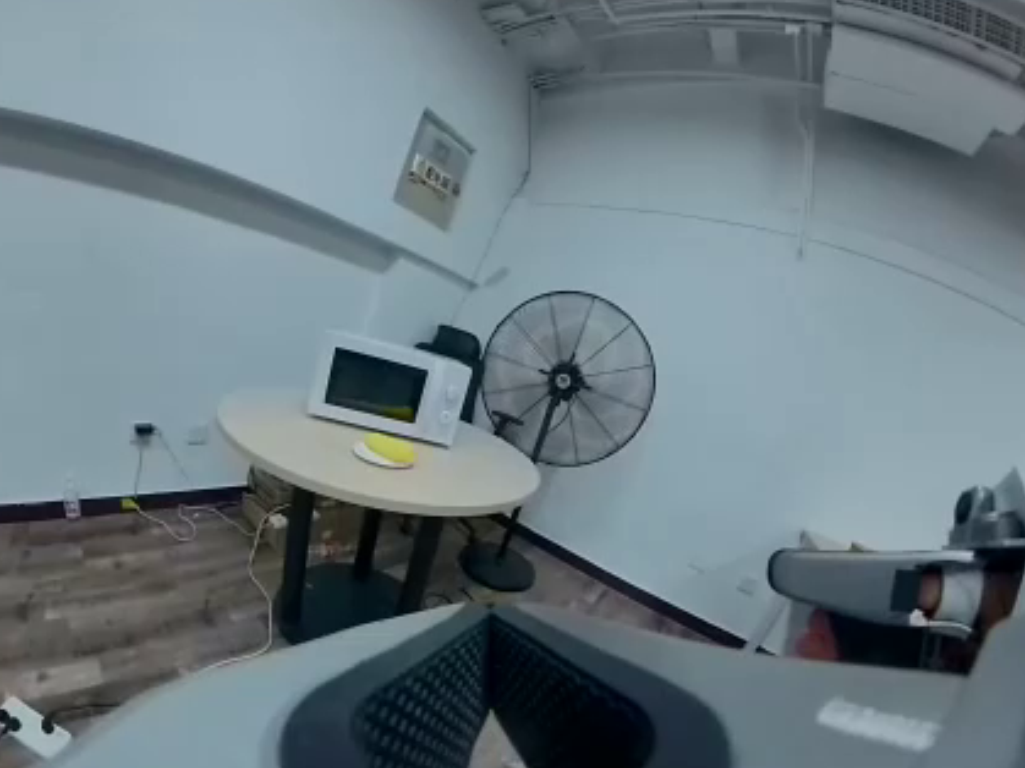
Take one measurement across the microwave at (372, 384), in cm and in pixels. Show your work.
True size ≈ 42.2 cm
Endpoints: (317, 371), (460, 405)
Size in the image = √((460 − 317)² + (405 − 371)²) = 147 px
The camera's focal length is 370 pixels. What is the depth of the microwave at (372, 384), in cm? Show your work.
Depth = focal length × true size / size in the image = 370 × 42.2 / 147 = 106.2 cm
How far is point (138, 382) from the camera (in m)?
1.191
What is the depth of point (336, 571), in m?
1.452
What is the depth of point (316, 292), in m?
1.700
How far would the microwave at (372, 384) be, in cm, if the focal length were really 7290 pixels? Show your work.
Depth = focal length × true size / size in the image = 7290 × 42.2 / 147 = 2092.8 cm
